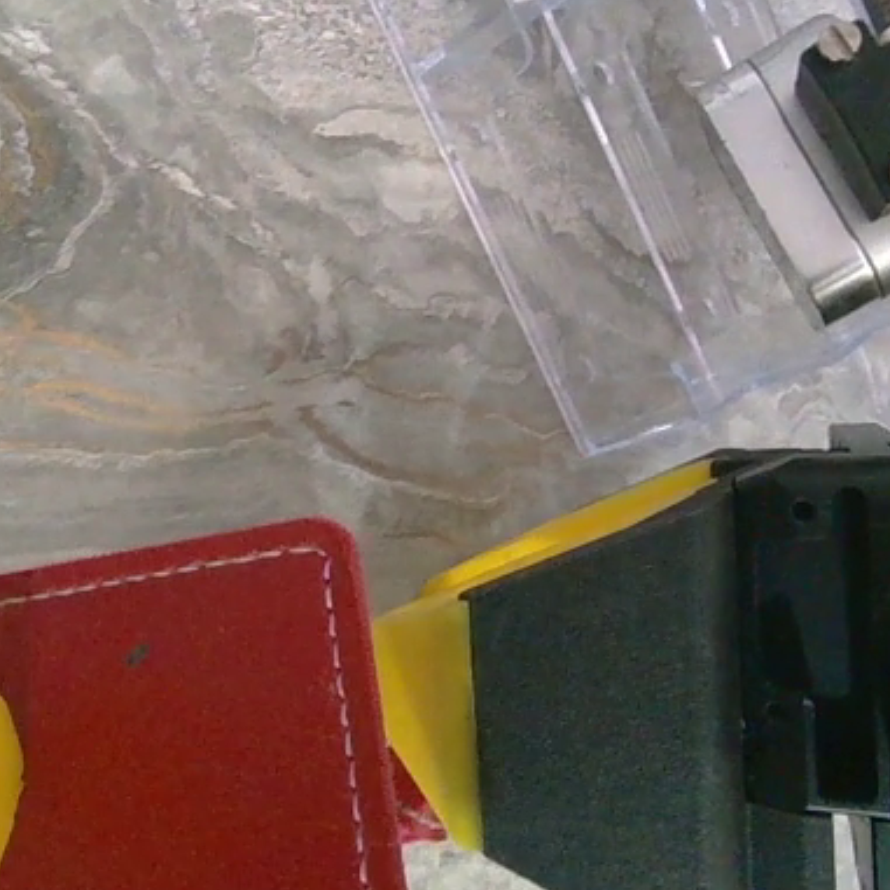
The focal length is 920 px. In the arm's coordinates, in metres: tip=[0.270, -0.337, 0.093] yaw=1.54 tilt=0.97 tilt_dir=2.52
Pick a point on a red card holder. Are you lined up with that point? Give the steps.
Red card holder: at (206, 811)
Spot straight below the gripper: (344, 739)
Error right in the picture ≈ -0.017 m
Error up in the picture ≈ -0.008 m
Picture right, in the arm's axes = (cos(yaw), sin(yaw)) = (cos(1.54), sin(1.54)) = (0.031, 1.000)
Picture up, in the arm's axes = (-sin(yaw), cos(yaw)) = (-1.000, 0.031)
Move = error right * picture right + error up * picture up = -0.017 * (0.031, 1.000) + (-0.008) * (-1.000, 0.031) = (0.007, -0.017) m
Target = tip + move = (0.270, -0.337) + (0.007, -0.017) = (0.277, -0.354) m
Distance to move = sqrt(0.007^2 + (-0.017)^2) = 0.018 m
Lined up (within 0.02 m)? 0.018 < 0.02, so yes
